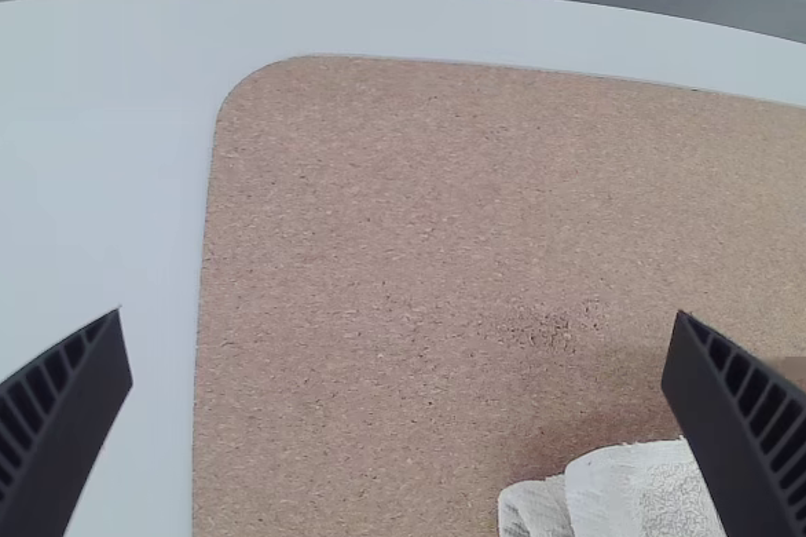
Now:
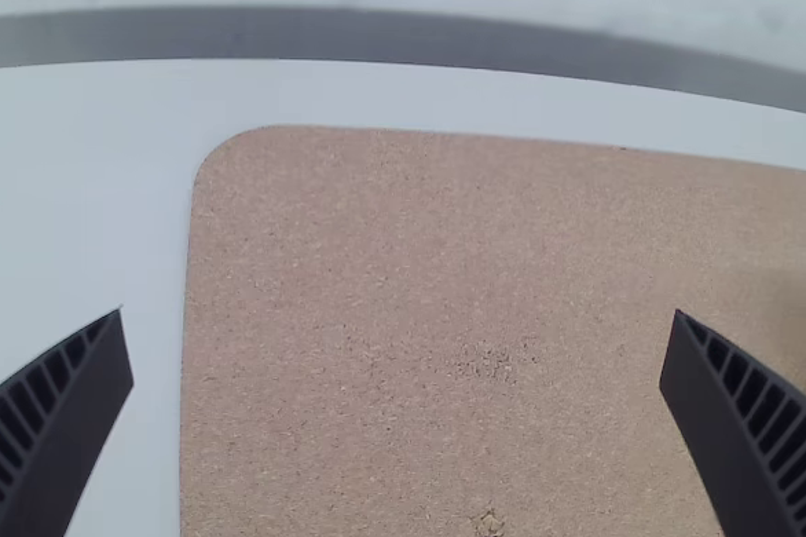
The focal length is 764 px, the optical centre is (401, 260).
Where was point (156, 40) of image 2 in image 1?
out of view
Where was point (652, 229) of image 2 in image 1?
[726, 181]
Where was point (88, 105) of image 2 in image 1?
[102, 36]
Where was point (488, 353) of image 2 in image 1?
[546, 317]
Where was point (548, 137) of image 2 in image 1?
[614, 73]
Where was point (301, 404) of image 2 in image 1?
[332, 373]
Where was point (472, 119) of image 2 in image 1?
[531, 51]
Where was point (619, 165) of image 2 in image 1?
[691, 109]
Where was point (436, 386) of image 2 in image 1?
[486, 354]
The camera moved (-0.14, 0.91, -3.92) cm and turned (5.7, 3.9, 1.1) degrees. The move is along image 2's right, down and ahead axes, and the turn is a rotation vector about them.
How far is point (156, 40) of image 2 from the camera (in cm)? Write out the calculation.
Match in image 1: out of view, so can't triangulate
Depth by eye ≈ 68.8 cm
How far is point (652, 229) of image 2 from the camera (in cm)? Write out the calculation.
Match in image 1: (726, 181)
Lens distortion: too large to triangulate
Depth by eye ≈ 36.7 cm
